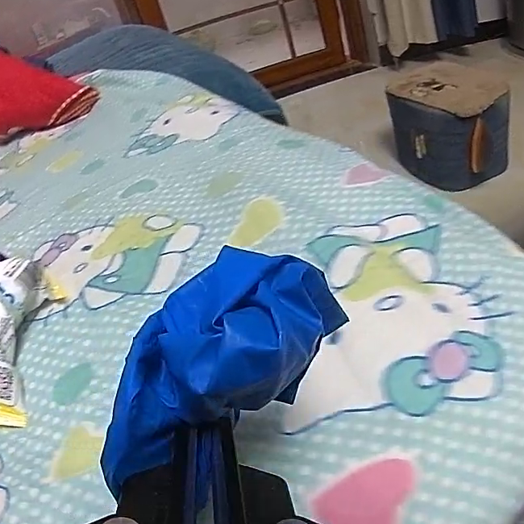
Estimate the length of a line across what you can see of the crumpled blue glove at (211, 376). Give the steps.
Real size: about 3.1 cm
Edge pixels: (153, 313), (243, 412)
Size in the image = sqrt((243 - 153)^2 + (412 - 313)^2) = 134 px
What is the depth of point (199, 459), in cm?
10.4
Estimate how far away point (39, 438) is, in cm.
20.2
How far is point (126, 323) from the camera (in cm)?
23.8
